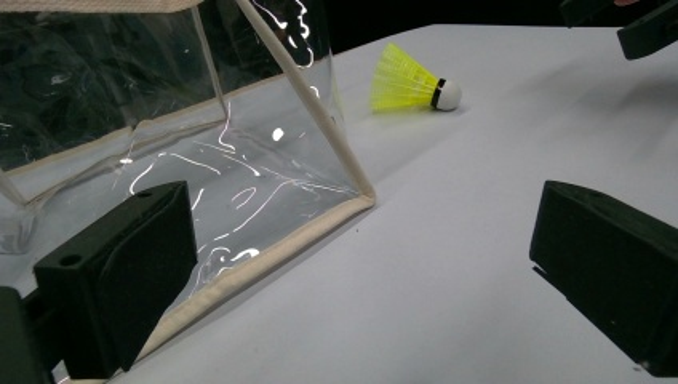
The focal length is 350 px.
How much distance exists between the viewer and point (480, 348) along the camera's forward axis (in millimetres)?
140

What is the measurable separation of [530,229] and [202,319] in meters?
0.18

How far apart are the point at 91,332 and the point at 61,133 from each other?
1.174 ft

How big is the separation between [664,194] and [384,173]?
16.8 centimetres

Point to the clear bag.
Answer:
(199, 160)

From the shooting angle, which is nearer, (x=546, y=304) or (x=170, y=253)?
(x=170, y=253)

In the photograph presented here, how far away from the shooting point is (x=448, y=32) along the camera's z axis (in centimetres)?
63.2

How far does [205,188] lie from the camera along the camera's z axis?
0.889 ft

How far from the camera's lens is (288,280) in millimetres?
182

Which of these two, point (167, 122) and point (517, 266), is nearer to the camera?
point (517, 266)

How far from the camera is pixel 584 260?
0.08m

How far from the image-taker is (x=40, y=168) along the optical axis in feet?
1.05

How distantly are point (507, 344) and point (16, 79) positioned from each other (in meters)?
0.41

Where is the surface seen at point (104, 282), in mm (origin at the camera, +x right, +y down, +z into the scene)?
(-40, 15, 59)

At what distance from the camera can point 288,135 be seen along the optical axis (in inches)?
13.26

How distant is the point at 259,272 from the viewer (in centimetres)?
18.1

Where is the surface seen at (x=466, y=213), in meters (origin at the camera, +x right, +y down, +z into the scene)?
(0.077, 0.013, 0.210)

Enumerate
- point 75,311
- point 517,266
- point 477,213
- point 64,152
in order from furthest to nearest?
point 64,152, point 477,213, point 517,266, point 75,311

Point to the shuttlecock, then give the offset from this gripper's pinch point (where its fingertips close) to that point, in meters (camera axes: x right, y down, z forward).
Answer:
(410, 79), offset (0.058, -0.110, 0.218)
